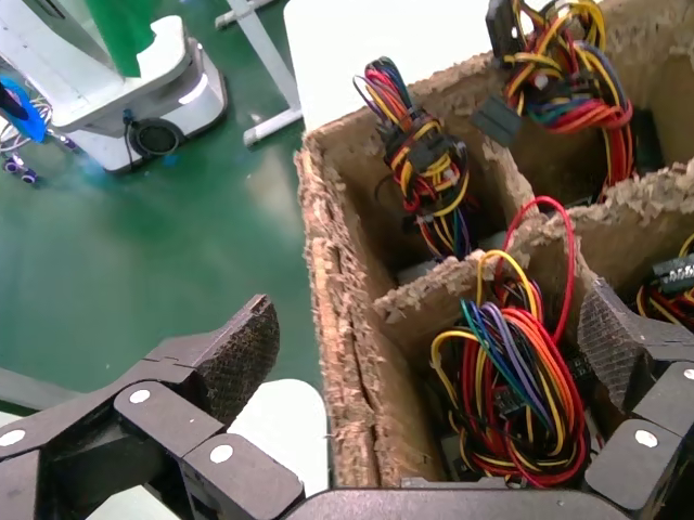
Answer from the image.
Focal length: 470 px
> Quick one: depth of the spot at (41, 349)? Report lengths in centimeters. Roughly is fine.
165 cm
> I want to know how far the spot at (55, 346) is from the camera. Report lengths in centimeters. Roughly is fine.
163 cm
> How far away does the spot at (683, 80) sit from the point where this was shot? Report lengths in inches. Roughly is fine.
9 in
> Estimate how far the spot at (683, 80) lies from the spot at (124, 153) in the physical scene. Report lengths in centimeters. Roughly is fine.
194 cm
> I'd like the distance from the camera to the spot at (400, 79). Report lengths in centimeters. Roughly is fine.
23 cm
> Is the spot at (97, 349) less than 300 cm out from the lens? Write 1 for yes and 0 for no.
1
